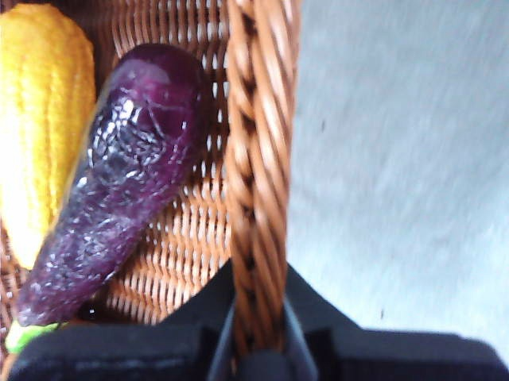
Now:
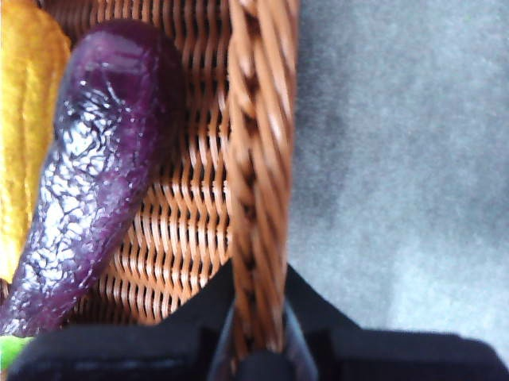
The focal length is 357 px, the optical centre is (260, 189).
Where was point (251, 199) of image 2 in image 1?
moved
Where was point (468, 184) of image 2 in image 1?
out of view
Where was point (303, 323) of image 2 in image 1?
on the gripper
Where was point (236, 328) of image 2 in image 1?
on the gripper
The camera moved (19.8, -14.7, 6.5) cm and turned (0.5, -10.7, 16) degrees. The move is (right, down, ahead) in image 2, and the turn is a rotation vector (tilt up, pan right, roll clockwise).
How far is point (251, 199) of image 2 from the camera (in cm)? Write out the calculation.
Match in image 1: it moved, so can't triangulate
Depth ≈ 8.7 cm
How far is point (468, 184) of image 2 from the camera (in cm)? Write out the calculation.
Match in image 1: out of view, so can't triangulate
Depth ≈ 12.3 cm
